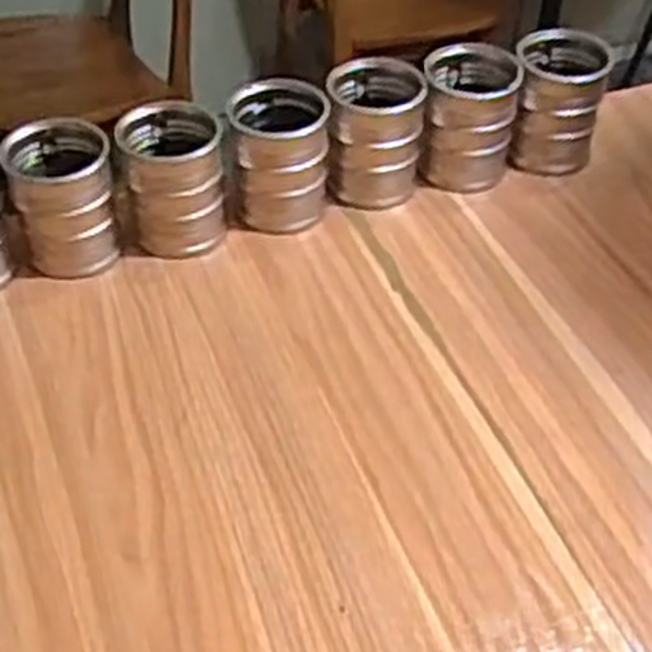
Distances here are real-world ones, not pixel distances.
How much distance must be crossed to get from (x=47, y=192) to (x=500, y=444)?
370mm

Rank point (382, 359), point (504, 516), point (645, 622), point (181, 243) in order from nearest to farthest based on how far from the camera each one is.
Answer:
point (645, 622)
point (504, 516)
point (382, 359)
point (181, 243)

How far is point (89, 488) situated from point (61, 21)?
5.941ft

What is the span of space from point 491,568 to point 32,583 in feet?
0.875

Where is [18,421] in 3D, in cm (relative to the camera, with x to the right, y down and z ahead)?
(-20.1, 6.3, 67.3)

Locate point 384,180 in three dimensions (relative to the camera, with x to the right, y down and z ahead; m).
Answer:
(0.047, -0.115, 0.858)

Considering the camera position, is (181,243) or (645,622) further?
(181,243)

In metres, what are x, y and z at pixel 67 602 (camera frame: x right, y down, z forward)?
(-0.148, 0.157, 0.571)

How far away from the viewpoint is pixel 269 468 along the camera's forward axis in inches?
25.41

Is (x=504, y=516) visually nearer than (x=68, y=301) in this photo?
Yes

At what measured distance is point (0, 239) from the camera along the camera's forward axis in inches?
30.18

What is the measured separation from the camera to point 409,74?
2.684ft

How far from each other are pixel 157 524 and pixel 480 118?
1.379ft

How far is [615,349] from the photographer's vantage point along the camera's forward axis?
0.737 metres

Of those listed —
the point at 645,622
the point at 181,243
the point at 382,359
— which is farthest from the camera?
the point at 181,243

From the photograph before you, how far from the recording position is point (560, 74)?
83.6cm

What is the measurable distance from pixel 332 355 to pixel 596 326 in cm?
19.5

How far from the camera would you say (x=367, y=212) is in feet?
2.772

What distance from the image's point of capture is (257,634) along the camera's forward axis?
55.5 centimetres

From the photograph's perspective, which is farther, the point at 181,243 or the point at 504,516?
the point at 181,243

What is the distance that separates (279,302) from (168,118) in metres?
0.161

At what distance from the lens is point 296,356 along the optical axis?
2.357ft

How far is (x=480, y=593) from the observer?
0.575m
